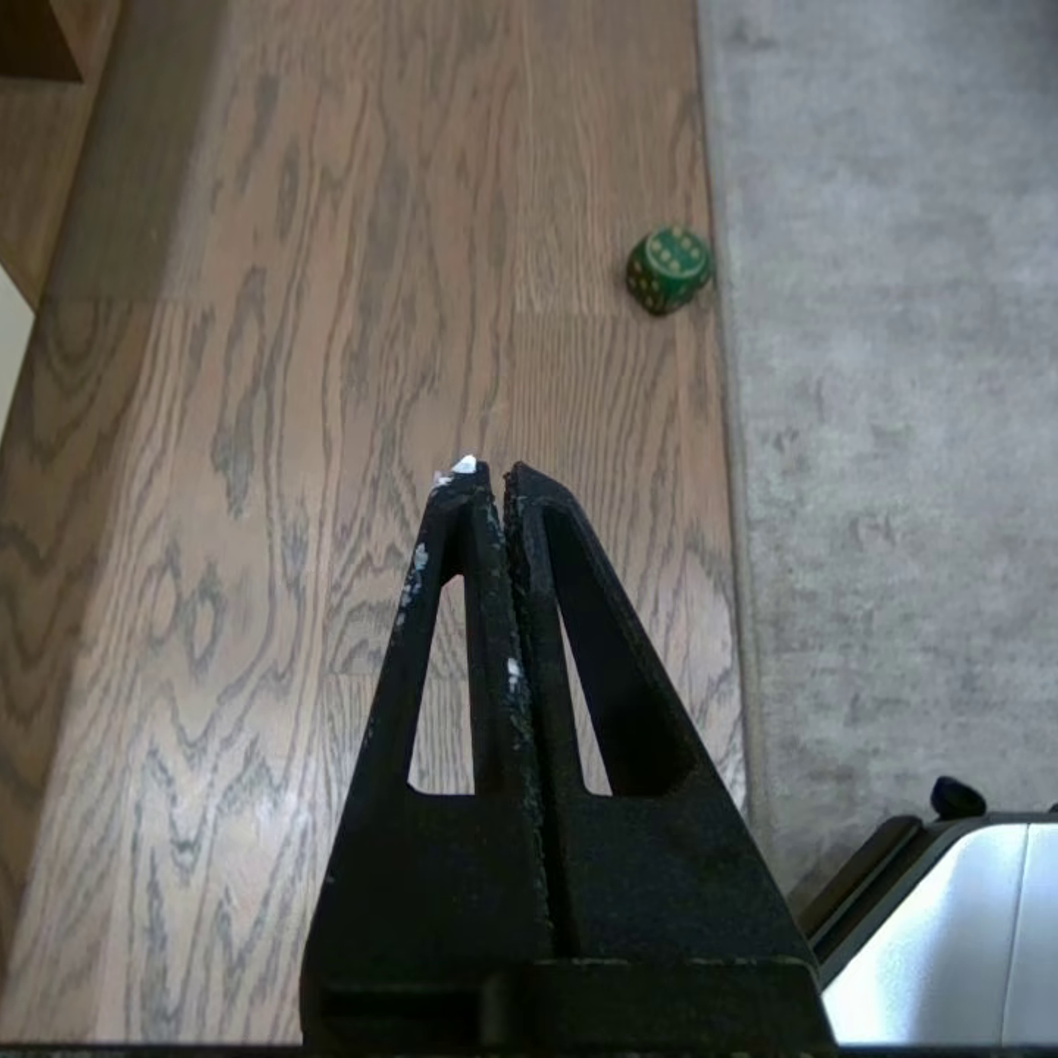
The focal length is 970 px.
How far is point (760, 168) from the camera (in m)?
0.811
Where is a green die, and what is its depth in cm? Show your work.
Location: (667, 271)
Opposite edges: (636, 299), (698, 237)
Size in pixels = √((698 - 636)² + (299 - 237)²) = 88 px
Actual size ≈ 6.5 cm
Depth = focal length · actual size / size in pixels = 970 · 6.5 / 88 = 71.6 cm
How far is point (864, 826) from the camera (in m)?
0.638
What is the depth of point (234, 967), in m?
0.623
